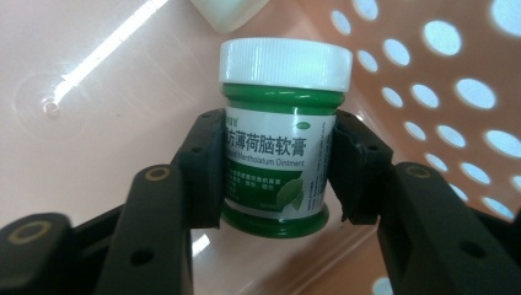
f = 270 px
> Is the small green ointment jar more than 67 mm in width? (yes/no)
No
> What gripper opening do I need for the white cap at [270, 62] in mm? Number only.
13
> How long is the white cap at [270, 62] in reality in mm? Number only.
42
